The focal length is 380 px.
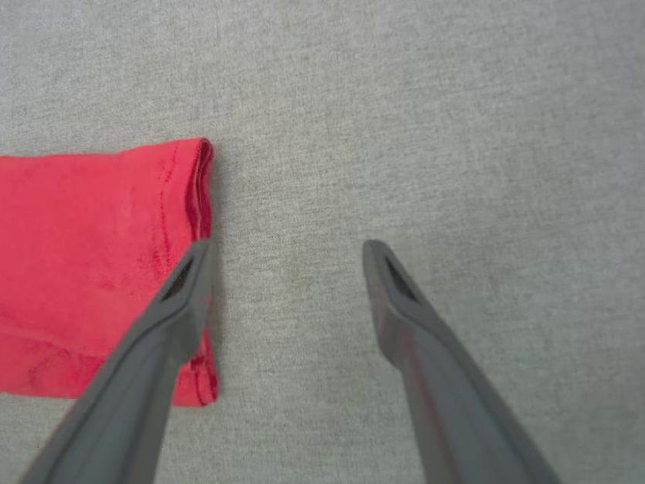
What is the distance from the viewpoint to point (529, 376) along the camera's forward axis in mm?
156

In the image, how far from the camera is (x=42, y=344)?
0.177m

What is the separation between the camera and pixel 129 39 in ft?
0.659

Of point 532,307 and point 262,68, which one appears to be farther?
point 262,68

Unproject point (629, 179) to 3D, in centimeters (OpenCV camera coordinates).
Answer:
(12.3, -2.5, 15.9)

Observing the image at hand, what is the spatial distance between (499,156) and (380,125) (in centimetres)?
5.2

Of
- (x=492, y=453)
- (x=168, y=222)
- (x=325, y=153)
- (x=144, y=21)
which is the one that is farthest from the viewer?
(x=144, y=21)

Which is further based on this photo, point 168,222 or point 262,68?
point 262,68

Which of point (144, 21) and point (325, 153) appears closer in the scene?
point (325, 153)

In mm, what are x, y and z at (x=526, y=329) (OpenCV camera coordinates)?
(81, 35, 158)

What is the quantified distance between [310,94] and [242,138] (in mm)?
39

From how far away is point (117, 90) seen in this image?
195 millimetres

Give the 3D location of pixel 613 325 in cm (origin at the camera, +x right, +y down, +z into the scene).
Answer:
(11.2, 3.2, 15.4)

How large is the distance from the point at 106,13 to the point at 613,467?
1.099 feet

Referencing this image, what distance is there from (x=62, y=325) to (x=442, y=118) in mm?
203

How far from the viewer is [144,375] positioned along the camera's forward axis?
66mm

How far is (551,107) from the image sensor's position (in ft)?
0.545

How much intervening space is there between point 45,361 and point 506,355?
21.8 cm

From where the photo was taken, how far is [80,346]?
0.168 meters

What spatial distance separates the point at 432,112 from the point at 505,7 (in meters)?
0.062

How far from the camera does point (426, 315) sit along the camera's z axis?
0.081 meters

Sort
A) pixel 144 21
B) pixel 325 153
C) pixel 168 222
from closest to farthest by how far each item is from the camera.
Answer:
pixel 168 222 < pixel 325 153 < pixel 144 21

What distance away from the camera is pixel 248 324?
17.1 cm
